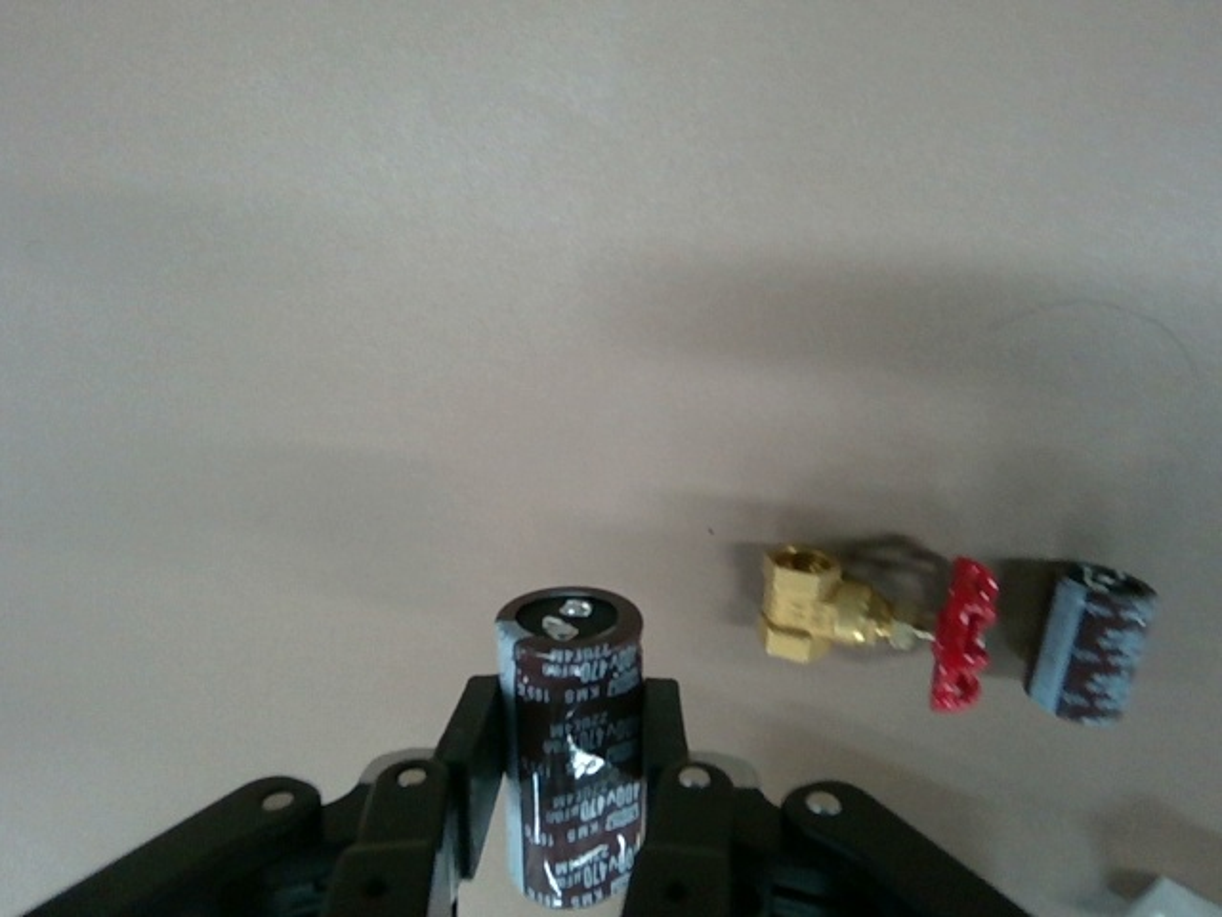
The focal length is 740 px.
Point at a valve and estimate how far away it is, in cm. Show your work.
Pixel: (963, 633)
Opposite edges: (761, 620), (981, 637)
Span in the image = sqrt((981 - 761)^2 + (637 - 620)^2) = 221 px
Real span ≈ 7.1 cm
Distance = focal length * real span / span in the image = 740 * 7.1 / 221 = 23.8 cm
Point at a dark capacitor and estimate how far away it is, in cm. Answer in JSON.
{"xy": [568, 746], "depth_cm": 14.5}
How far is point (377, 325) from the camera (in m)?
0.272
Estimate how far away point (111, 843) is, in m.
0.371
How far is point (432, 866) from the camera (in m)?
0.090
